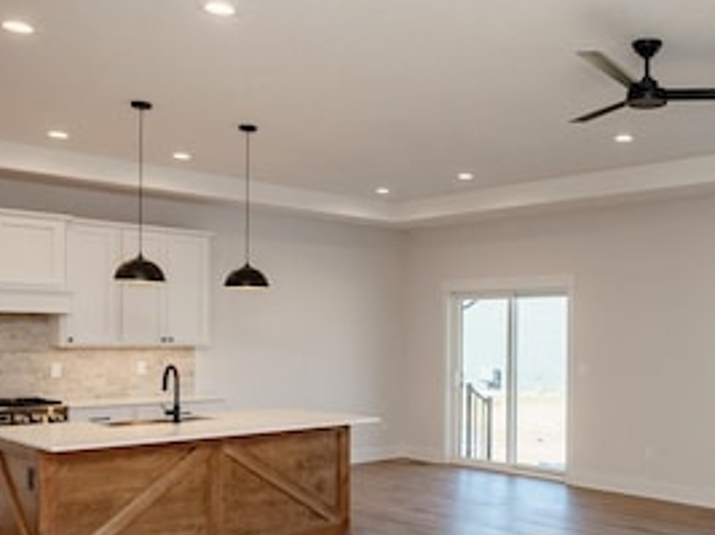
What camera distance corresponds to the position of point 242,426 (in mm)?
5989

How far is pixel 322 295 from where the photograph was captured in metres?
9.84

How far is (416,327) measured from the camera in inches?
405

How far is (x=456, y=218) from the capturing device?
29.7 ft

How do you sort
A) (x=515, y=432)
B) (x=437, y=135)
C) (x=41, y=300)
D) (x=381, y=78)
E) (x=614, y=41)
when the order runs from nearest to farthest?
(x=614, y=41), (x=381, y=78), (x=437, y=135), (x=41, y=300), (x=515, y=432)

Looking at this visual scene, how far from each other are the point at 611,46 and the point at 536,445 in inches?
218

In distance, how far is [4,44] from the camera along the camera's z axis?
4.93m

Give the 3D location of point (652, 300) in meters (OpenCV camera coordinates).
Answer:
(2.72, 0.29, 7.68)

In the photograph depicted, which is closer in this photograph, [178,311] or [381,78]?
[381,78]

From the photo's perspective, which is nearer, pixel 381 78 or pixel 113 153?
pixel 381 78

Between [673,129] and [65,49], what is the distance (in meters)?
3.71

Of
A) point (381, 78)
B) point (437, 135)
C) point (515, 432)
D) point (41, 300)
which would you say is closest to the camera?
point (381, 78)

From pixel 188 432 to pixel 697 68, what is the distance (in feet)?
12.2

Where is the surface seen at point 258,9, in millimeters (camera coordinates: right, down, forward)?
(-400, -1133, 4203)

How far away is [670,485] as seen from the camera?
732 cm

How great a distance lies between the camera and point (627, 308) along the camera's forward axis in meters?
7.89

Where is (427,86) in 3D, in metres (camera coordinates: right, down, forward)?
(0.43, -1.04, 5.21)

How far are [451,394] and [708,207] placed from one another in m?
3.79

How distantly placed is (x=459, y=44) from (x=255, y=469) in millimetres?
3096

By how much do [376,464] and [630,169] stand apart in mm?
4539

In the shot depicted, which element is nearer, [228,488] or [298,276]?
[228,488]

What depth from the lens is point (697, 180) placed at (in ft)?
21.9

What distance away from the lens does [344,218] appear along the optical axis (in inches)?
365
